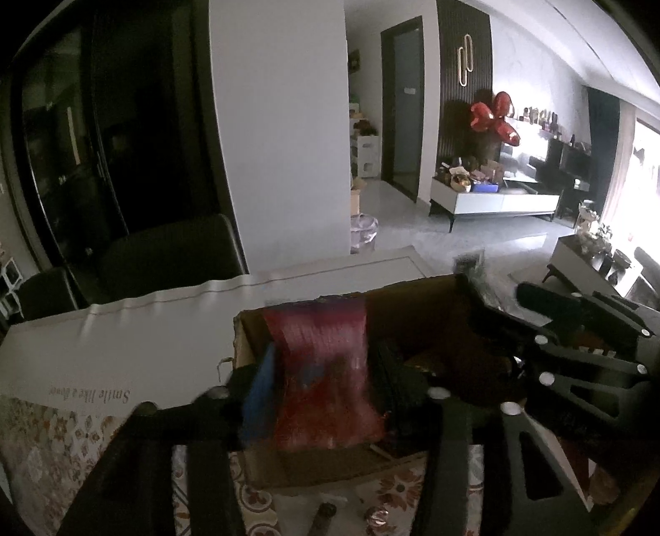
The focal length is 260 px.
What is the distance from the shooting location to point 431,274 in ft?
1.615

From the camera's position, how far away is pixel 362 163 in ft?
10.580

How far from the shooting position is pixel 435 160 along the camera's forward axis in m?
2.113

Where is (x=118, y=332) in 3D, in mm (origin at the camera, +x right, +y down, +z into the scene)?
(-429, 125, 377)

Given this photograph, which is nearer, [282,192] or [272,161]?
[272,161]

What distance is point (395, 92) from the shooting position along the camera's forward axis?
2.552 m

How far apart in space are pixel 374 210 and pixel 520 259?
1.479 m

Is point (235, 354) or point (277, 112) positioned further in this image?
point (277, 112)

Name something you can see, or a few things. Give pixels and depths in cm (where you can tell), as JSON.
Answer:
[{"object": "blurred red snack packet", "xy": [326, 372], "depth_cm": 10.7}, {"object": "floral tablecloth", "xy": [46, 447]}]

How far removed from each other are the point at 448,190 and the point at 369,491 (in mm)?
2207

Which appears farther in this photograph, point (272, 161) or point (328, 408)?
point (272, 161)

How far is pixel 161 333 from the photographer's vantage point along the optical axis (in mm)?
382

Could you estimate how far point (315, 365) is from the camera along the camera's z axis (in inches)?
4.27

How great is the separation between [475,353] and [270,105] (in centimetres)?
114.5

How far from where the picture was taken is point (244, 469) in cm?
11.0

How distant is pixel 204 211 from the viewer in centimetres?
123.5

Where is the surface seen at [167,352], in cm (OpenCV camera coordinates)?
(-27.3, 13.8, 35.1)

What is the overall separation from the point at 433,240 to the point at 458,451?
2.143 meters
